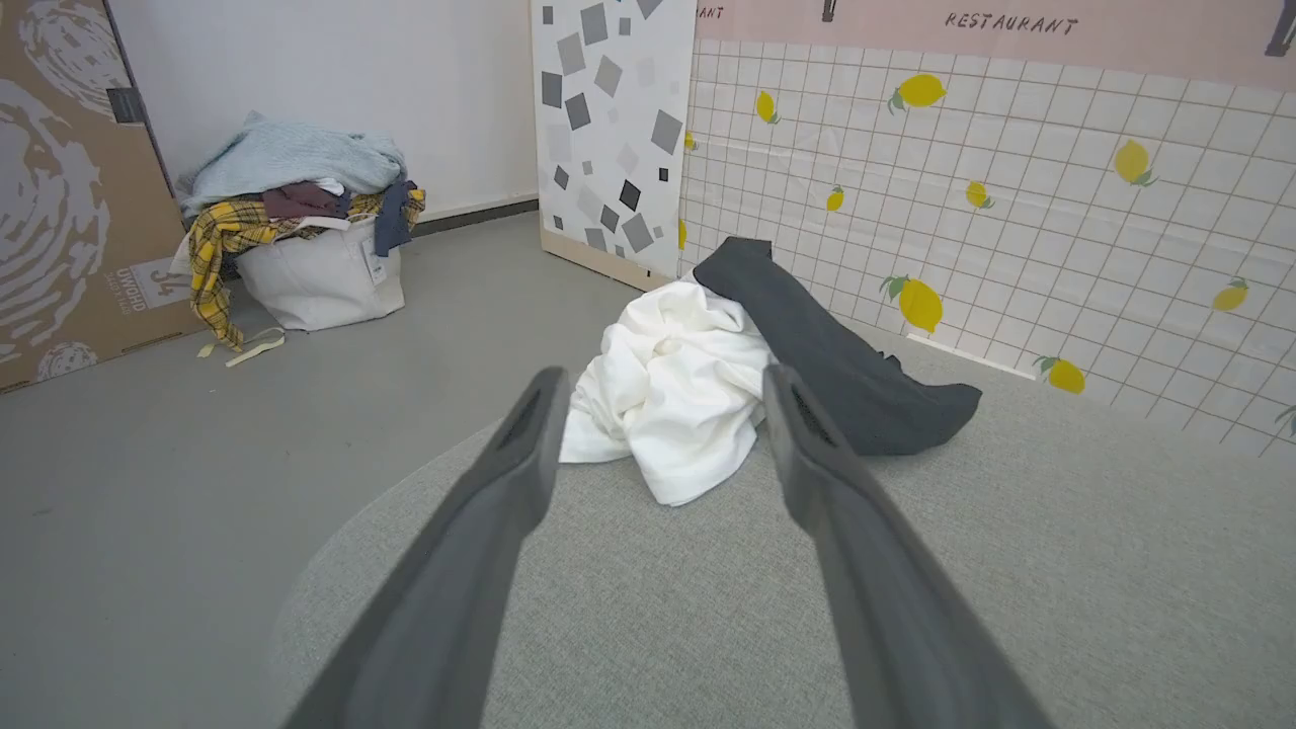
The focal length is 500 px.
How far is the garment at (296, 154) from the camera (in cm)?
111.5
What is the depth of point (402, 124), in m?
1.565
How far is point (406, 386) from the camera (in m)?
1.036
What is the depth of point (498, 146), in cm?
183.9
